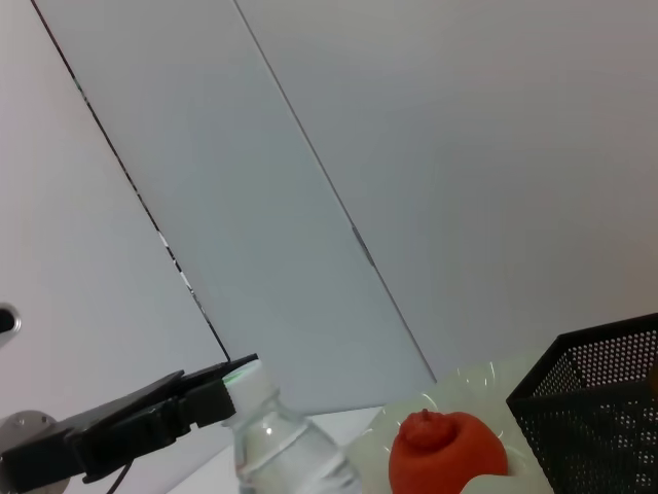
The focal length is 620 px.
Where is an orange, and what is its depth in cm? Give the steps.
Pixel: (447, 455)
Endpoints: (391, 451), (505, 451)
Size in pixels = 505 - 391 = 114 px
True size ≈ 8.2 cm
Depth = focal length * true size / size in pixels = 620 * 8.2 / 114 = 44.6 cm
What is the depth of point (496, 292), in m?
0.569
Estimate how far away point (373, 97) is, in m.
0.576
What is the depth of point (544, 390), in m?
0.315
